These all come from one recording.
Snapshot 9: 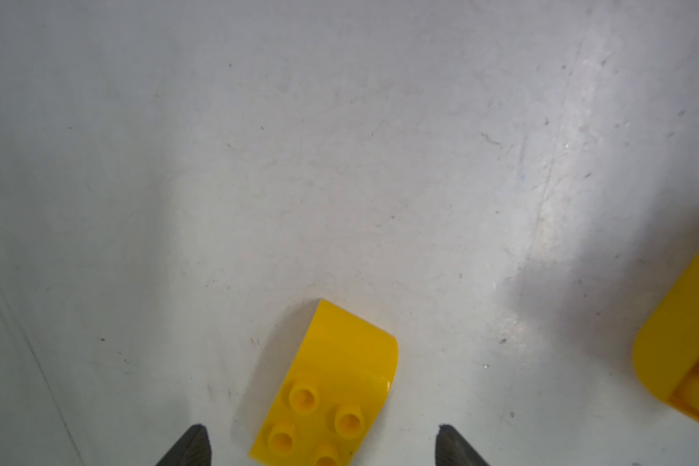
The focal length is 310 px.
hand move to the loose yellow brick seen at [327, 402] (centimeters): right by 0.3 / up by 1.0 / forward by 0.5
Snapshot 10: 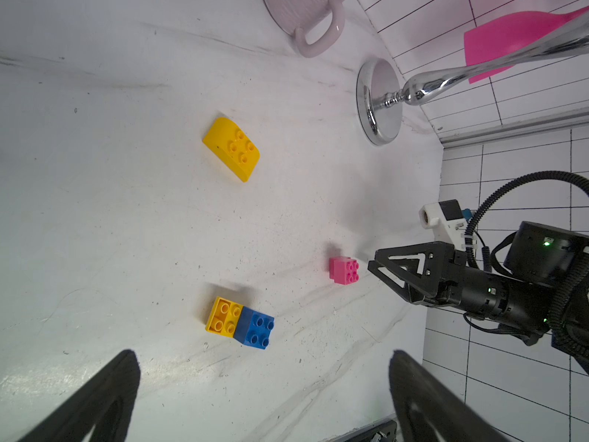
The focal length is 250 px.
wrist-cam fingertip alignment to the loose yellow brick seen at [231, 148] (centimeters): left by 2.8 / up by 3.3
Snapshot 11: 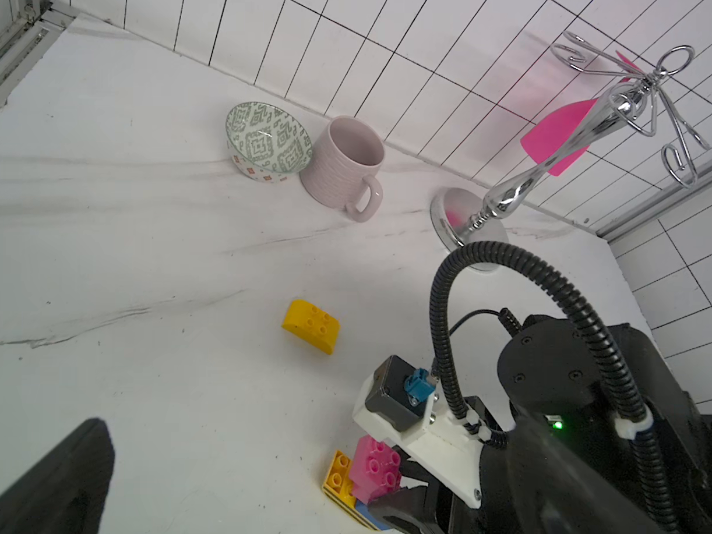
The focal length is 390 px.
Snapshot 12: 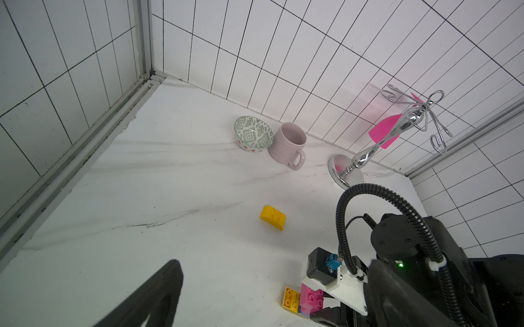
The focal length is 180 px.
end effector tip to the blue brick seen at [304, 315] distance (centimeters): 30.9
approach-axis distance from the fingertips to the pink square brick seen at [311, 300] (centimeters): 11.2
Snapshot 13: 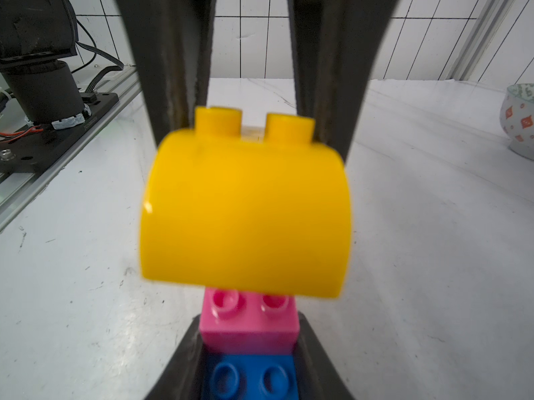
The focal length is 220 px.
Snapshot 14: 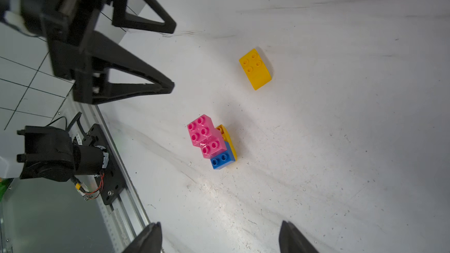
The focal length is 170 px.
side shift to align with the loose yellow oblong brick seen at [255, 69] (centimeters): right by 5.5
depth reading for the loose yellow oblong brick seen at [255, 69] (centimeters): 28.4
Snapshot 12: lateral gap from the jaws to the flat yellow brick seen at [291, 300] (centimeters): right by 3.8
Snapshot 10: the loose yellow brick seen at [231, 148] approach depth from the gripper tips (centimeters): 20.4
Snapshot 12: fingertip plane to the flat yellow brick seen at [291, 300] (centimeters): 14.2
